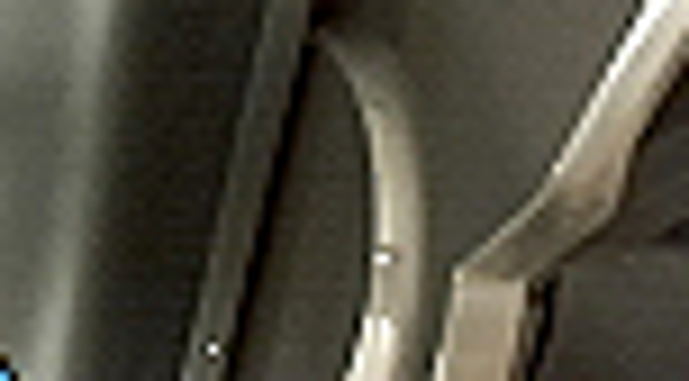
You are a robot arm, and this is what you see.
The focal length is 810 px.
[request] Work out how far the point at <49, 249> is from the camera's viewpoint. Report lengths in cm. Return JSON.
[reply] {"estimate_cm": 20.6}
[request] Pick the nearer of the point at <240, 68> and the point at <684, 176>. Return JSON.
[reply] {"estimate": "point at <684, 176>"}
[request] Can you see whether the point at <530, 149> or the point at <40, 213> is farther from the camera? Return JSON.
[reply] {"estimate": "point at <40, 213>"}
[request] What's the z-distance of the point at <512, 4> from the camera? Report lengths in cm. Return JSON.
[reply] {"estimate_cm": 15.0}
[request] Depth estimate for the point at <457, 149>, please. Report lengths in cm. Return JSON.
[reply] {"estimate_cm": 15.4}
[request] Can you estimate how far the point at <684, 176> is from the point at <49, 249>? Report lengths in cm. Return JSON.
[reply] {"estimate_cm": 14.7}
